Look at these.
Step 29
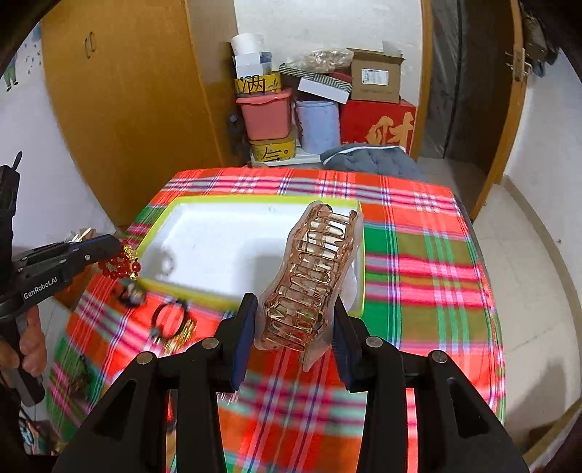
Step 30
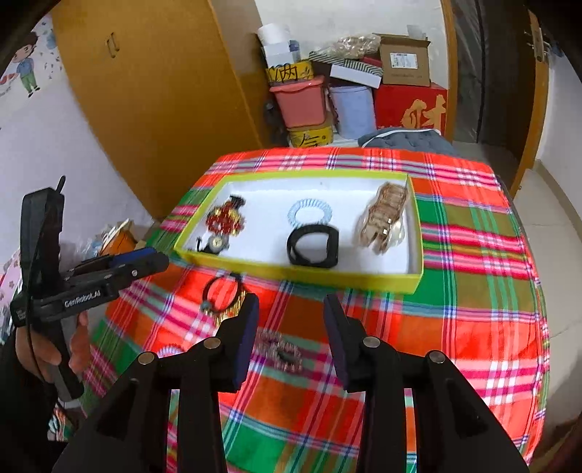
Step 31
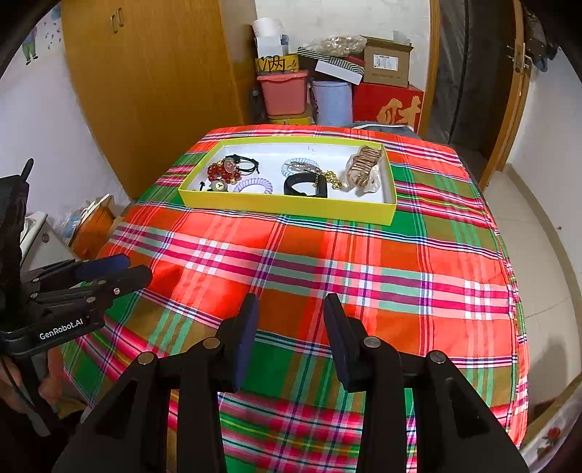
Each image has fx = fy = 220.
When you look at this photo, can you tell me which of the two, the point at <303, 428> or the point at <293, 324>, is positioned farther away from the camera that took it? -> the point at <293, 324>
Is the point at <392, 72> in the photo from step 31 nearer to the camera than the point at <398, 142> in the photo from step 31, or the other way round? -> the point at <398, 142> in the photo from step 31
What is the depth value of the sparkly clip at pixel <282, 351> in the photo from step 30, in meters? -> 0.182 m
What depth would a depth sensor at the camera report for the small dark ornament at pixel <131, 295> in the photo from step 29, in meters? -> 0.223 m
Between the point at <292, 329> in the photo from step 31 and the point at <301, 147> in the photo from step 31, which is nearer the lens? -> the point at <292, 329> in the photo from step 31
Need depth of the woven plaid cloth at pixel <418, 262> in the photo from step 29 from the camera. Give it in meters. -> 0.236 m
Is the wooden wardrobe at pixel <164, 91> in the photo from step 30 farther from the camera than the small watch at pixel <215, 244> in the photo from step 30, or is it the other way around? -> the wooden wardrobe
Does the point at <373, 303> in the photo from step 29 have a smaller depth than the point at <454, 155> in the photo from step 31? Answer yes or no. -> yes
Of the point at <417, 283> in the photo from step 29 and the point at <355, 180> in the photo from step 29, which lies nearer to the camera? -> the point at <417, 283> in the photo from step 29
